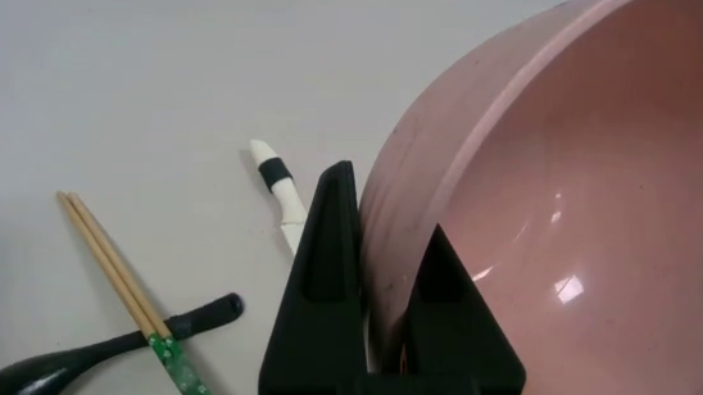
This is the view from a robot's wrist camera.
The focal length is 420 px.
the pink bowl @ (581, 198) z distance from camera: 15.4 cm.
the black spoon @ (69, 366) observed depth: 24.3 cm.
